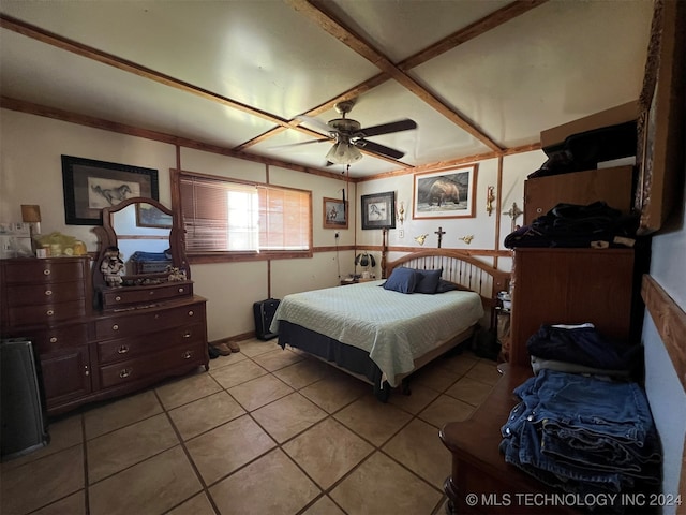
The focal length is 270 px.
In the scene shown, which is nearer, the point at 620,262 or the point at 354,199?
the point at 620,262

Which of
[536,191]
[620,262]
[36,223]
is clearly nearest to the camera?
[620,262]

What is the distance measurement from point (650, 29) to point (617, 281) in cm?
128

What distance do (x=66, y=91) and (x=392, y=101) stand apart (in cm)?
254

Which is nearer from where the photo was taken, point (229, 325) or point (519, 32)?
point (519, 32)

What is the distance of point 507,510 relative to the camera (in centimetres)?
83

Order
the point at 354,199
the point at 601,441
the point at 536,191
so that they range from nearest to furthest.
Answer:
the point at 601,441 < the point at 536,191 < the point at 354,199

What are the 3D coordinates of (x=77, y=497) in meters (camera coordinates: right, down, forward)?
(-1.48, 1.33, 1.50)

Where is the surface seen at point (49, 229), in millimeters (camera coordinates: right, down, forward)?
(-2652, -257, 2443)

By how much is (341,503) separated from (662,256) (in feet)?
5.88

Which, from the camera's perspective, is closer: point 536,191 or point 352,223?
point 536,191

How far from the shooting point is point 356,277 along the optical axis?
15.9 feet

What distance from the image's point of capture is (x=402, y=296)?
342cm

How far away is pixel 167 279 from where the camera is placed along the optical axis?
114 inches

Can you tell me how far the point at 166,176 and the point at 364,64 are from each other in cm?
256

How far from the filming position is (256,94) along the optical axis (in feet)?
6.83

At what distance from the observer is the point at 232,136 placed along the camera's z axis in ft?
9.96

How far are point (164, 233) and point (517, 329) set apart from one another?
3.40 metres

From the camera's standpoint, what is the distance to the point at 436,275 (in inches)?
147

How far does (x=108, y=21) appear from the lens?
4.58 feet

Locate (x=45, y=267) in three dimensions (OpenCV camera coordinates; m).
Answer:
(-2.25, 0.08, 2.05)

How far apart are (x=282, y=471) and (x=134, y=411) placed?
4.83ft

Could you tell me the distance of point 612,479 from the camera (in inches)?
26.9
